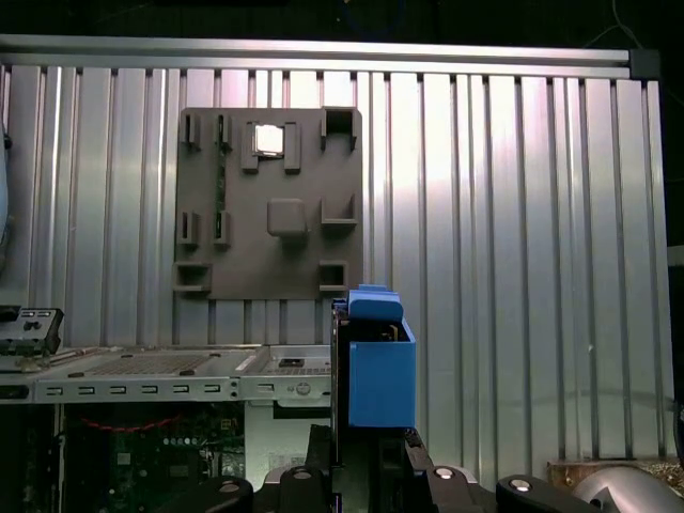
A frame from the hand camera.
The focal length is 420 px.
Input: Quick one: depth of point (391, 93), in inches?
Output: around 19.5 in
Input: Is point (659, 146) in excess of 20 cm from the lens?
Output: yes
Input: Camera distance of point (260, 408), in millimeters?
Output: around 313 mm
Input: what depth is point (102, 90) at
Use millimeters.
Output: around 480 mm
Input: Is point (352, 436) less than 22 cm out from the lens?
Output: yes
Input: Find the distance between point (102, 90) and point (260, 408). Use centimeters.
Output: around 40.9 cm
